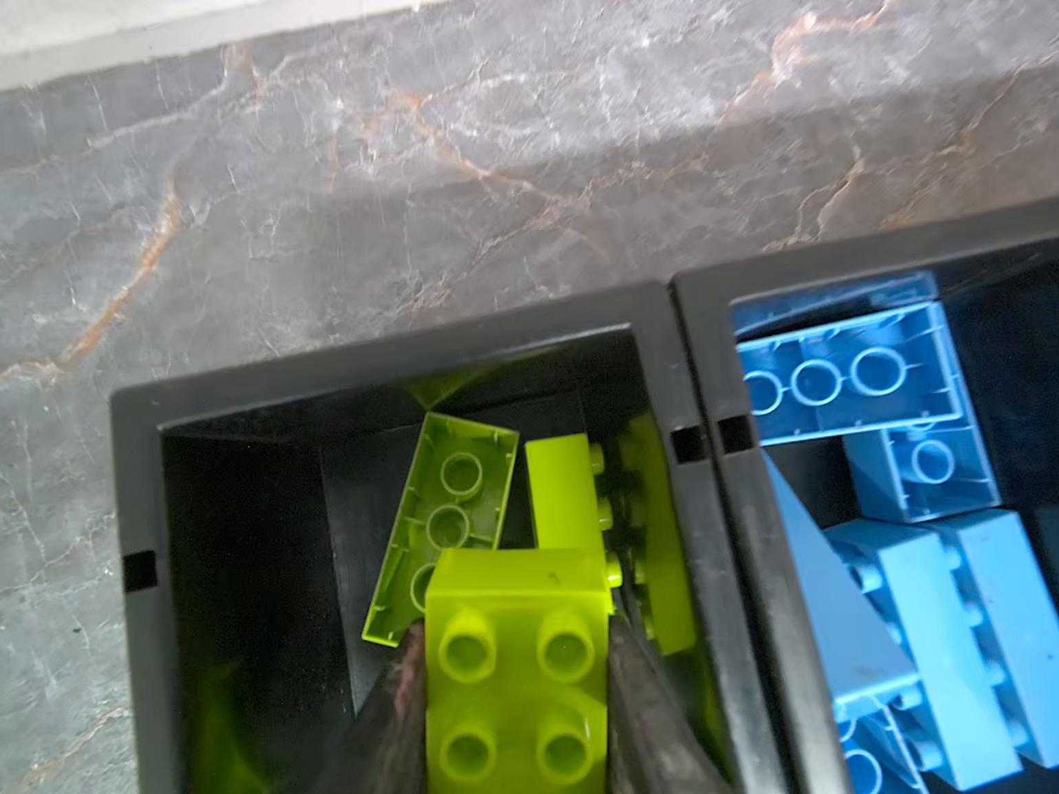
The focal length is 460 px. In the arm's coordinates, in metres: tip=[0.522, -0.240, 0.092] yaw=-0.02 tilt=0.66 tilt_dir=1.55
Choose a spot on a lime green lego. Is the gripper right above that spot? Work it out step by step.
Lime green lego: pixel (460, 477)
Spot straight below the gripper: (516, 656)
Offset right in the picture ≈ -0.018 m
Offset up in the picture ≈ 0.035 m
Picture right, in the arm's axes = (cos(yaw), sin(yaw)) = (cos(-0.02), sin(-0.02)) = (1.000, -0.020)
Picture up, in the arm's axes = (-sin(yaw), cos(yaw)) = (0.020, 1.000)
Move = offset right · picture right + offset up · picture up = -0.018 · (1.000, -0.020) + 0.035 · (0.020, 1.000) = (-0.017, 0.035) m
New position = tip + move = (0.522, -0.240) + (-0.017, 0.035) = (0.505, -0.205) m
Distance to move = √((-0.017)² + 0.035²) = 0.039 m
Lined up (within 0.02 m)? 0.039 ≥ 0.02, so no
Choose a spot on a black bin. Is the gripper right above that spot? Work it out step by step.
Black bin: pixel (1057, 275)
Spot straight below the gripper: (516, 656)
Offset right in the picture ≈ 0.147 m
Offset up in the picture ≈ 0.083 m
Picture right, in the arm's axes = (cos(yaw), sin(yaw)) = (cos(-0.02), sin(-0.02)) = (1.000, -0.020)
Picture up, in the arm's axes = (-sin(yaw), cos(yaw)) = (0.020, 1.000)
Move = offset right · picture right + offset up · picture up = 0.147 · (1.000, -0.020) + 0.083 · (0.020, 1.000) = (0.149, 0.080) m
New position = tip + move = (0.522, -0.240) + (0.149, 0.080) = (0.671, -0.160) m
Distance to move = √(0.149² + 0.080²) = 0.169 m
Lined up (within 0.02 m)? 0.169 ≥ 0.02, so no
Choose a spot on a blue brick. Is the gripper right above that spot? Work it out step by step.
Blue brick: pixel (953, 723)
Spot straight below the gripper: (516, 656)
Offset right in the picture ≈ 0.124 m
Offset up in the picture ≈ -0.031 m
Picture right, in the arm's axes = (cos(yaw), sin(yaw)) = (cos(-0.02), sin(-0.02)) = (1.000, -0.020)
Picture up, in the arm's axes = (-sin(yaw), cos(yaw)) = (0.020, 1.000)
Move = offset right · picture right + offset up · picture up = 0.124 · (1.000, -0.020) + (-0.031) · (0.020, 1.000) = (0.123, -0.033) m
New position = tip + move = (0.522, -0.240) + (0.123, -0.033) = (0.645, -0.273) m
Distance to move = √(0.123² + (-0.033)²) = 0.127 m
Lined up (within 0.02 m)? 0.127 ≥ 0.02, so no
